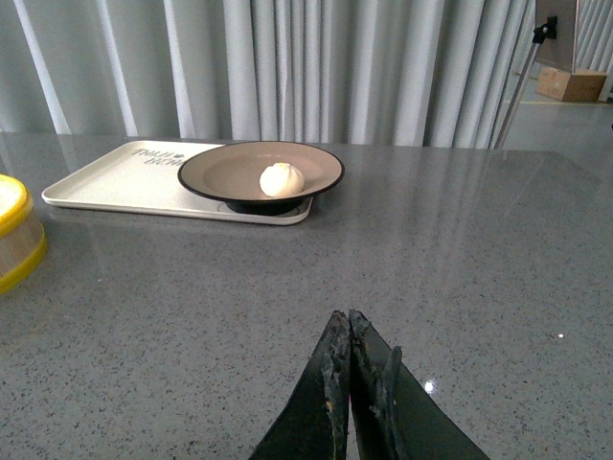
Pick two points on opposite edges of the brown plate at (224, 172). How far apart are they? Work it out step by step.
Physical span ≈ 20.9 cm
Edges: (178, 177), (341, 177)
Span in the image = 341 − 178 = 163 px
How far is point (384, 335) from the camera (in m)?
0.326
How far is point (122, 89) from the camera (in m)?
0.748
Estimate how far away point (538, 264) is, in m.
0.423
